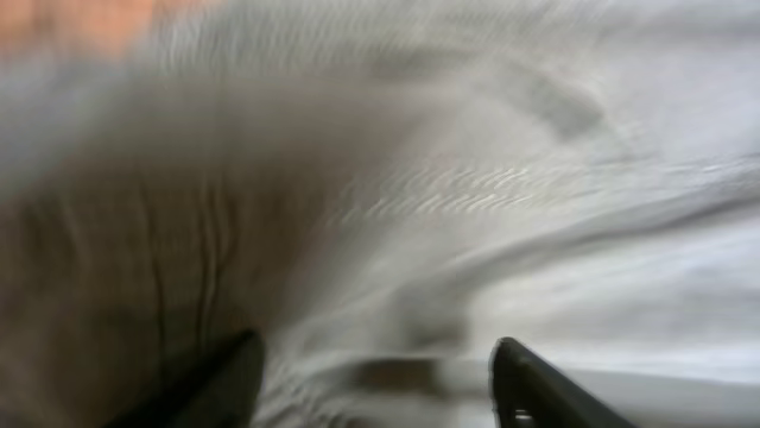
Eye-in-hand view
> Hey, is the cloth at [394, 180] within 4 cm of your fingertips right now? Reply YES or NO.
NO
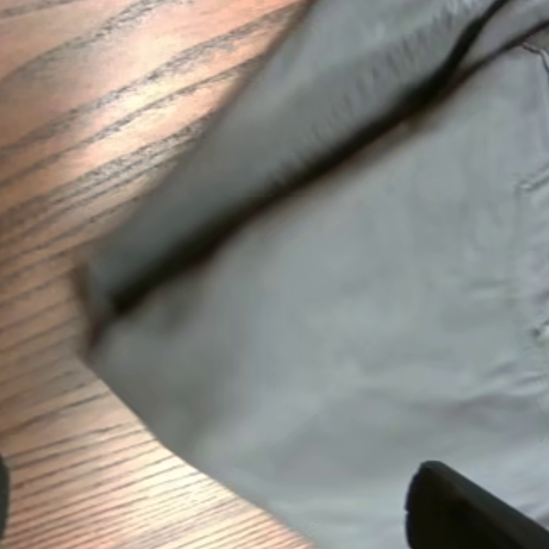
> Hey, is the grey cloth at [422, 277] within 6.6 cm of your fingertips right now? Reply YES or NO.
NO
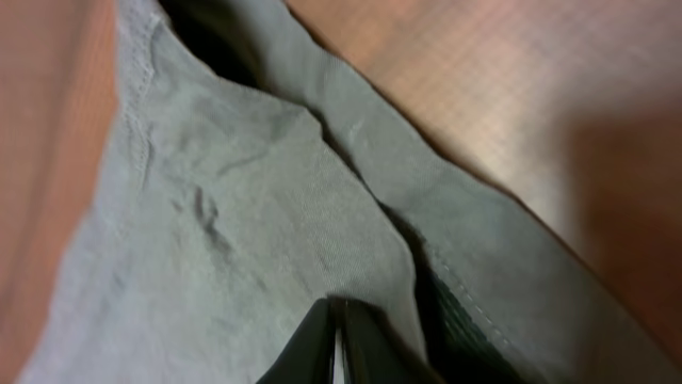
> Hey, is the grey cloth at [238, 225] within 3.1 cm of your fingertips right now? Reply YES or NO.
NO
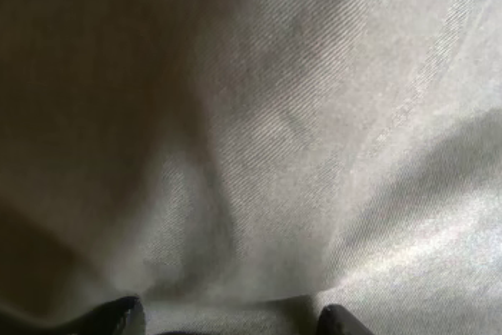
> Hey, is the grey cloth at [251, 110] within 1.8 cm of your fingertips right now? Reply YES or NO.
NO
